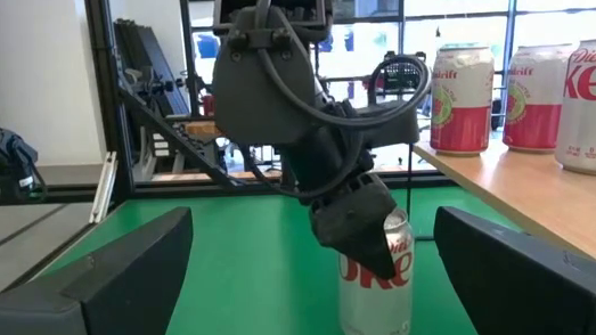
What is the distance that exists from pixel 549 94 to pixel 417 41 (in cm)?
415.9

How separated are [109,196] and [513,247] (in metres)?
0.83

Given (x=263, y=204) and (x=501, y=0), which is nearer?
(x=263, y=204)

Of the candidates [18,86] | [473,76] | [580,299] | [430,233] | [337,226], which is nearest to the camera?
[580,299]

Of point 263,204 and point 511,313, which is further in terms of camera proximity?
point 263,204

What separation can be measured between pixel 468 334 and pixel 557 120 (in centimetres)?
25.4

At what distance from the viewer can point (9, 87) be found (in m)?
3.56

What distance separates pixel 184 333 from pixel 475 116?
40.8cm

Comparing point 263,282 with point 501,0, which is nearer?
point 263,282

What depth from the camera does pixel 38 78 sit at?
3534 mm

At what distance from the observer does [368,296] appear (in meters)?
0.33

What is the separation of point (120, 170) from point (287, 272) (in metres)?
0.53

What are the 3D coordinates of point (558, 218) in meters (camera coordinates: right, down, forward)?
(0.182, 0.035, 0.262)

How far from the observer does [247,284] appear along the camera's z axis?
49.4 centimetres

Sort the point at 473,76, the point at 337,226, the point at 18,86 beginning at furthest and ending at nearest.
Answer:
1. the point at 18,86
2. the point at 473,76
3. the point at 337,226

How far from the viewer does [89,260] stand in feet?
0.23

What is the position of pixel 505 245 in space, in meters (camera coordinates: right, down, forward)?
(0.044, 0.017, 0.081)

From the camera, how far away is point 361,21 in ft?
13.47

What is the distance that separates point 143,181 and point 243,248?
0.41 metres

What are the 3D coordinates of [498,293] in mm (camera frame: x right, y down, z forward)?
(44, 28, 83)

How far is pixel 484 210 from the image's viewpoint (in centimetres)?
68.1

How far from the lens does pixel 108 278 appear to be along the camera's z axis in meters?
0.07

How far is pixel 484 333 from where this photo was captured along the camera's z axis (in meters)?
0.09
